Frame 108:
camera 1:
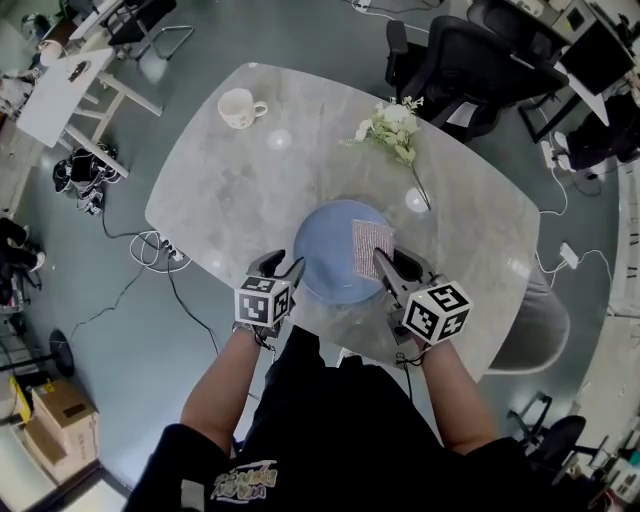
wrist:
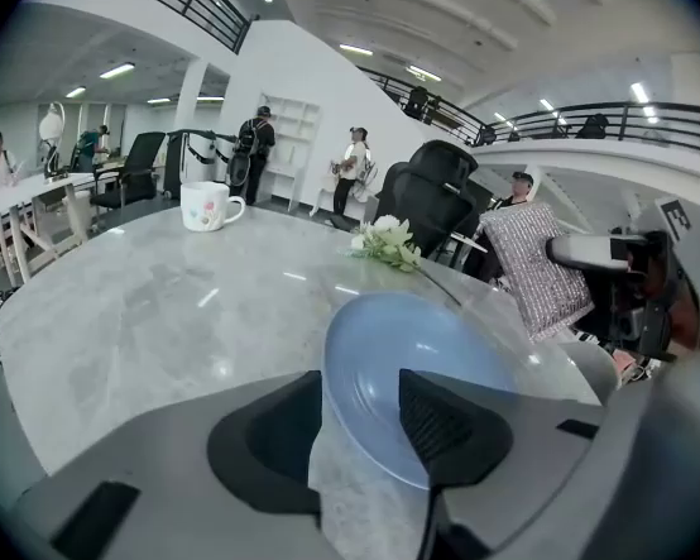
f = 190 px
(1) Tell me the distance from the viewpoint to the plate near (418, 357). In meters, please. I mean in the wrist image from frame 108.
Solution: 0.23 metres
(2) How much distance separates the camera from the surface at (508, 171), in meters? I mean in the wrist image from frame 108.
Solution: 3.00 metres
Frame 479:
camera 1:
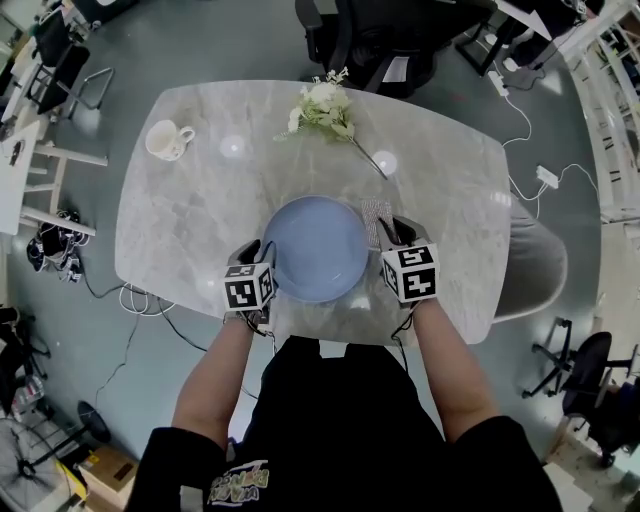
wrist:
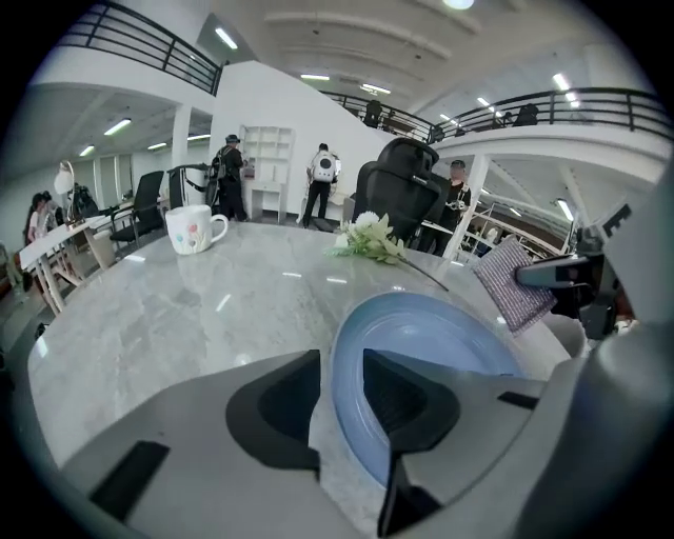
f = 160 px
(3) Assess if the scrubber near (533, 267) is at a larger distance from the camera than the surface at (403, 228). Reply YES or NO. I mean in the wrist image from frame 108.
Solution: NO
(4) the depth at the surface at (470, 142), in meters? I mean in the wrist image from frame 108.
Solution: 3.79 metres
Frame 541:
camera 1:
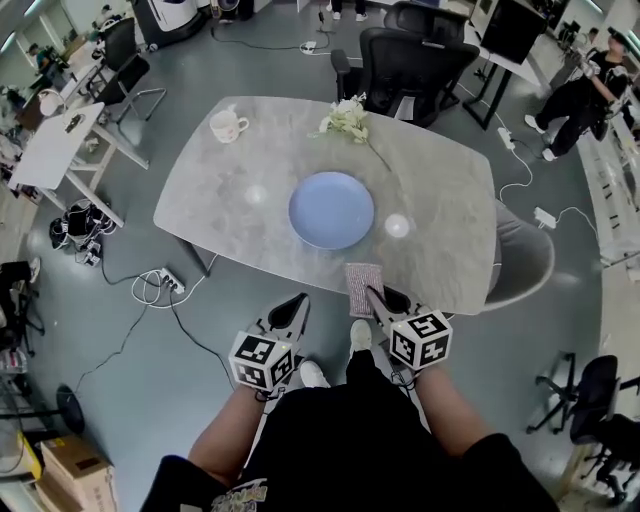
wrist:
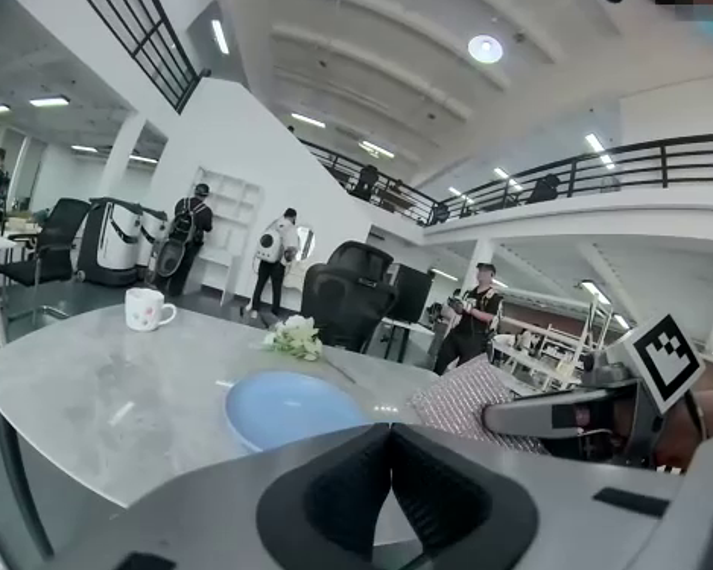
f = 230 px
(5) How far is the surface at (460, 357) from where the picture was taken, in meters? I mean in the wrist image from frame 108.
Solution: 0.24 metres
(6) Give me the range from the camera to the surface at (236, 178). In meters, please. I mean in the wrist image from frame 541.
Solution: 3.51 metres
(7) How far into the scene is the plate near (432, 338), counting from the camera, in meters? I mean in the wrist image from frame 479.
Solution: 0.20 metres
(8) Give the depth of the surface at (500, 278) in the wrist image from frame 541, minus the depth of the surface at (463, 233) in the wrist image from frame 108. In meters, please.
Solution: 2.92 metres
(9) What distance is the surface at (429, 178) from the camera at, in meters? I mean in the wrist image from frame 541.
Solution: 5.31 metres
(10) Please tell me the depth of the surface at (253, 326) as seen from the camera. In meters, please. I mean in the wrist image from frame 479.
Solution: 0.17 metres
